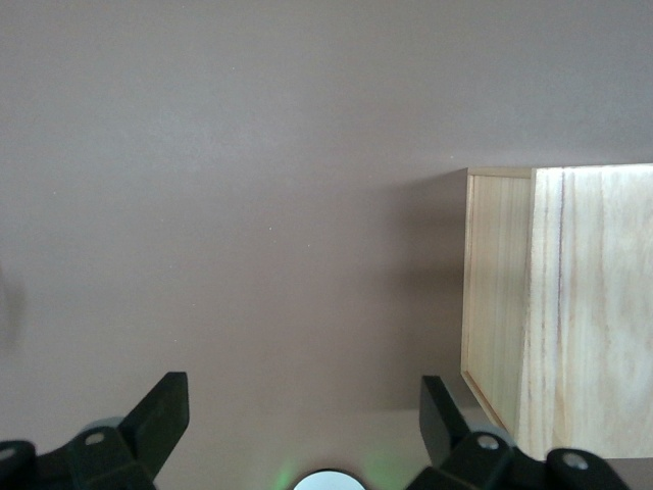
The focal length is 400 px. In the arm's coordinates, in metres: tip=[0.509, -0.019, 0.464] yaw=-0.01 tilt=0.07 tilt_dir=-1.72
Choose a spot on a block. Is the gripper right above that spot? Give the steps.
Block: pixel (558, 303)
Going straight down, the gripper lands at: (326, 241)
Offset right in the image ~ 0.256 m
Offset up in the image ~ -0.043 m
Image right, in the arm's axes = (cos(yaw), sin(yaw)) = (cos(-0.01), sin(-0.01)) = (1.000, -0.010)
Image up, in the arm's axes = (-sin(yaw), cos(yaw)) = (0.010, 1.000)
Move = offset right * image right + offset up * image up = 0.256 * (1.000, -0.010) + (-0.043) * (0.010, 1.000) = (0.256, -0.046) m
Target = tip + move = (0.509, -0.019) + (0.256, -0.046) = (0.765, -0.065) m
Length of the move = sqrt(0.256**2 + (-0.046)**2) = 0.260 m
Lined up (within 0.02 m)? 0.260 >= 0.02, so no
